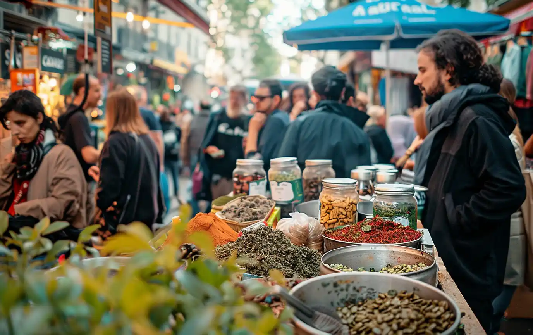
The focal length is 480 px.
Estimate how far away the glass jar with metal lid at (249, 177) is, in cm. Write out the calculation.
Endpoints: (249, 158), (249, 195)
Real span ≈ 27.2 cm
Span in the image = 195 − 158 = 37 px
Depth = focal length × real span / span in the image = 480 × 27.2 / 37 = 352.9 cm
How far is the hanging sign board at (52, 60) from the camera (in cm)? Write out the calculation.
Endpoints: (52, 49), (52, 72)
Real span ≈ 23.9 cm
Span in the image = 72 − 49 = 23 px
Depth = focal length × real span / span in the image = 480 × 23.9 / 23 = 498.8 cm
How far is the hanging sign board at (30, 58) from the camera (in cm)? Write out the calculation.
Endpoints: (30, 46), (30, 68)
Real span ≈ 22.8 cm
Span in the image = 68 − 46 = 22 px
Depth = focal length × real span / span in the image = 480 × 22.8 / 22 = 497.5 cm
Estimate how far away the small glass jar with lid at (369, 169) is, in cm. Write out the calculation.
Endpoints: (357, 166), (374, 180)
Real span ≈ 17.4 cm
Span in the image = √((374 − 357)² + (180 − 166)²) = 22 px
Depth = focal length × real span / span in the image = 480 × 17.4 / 22 = 379.6 cm
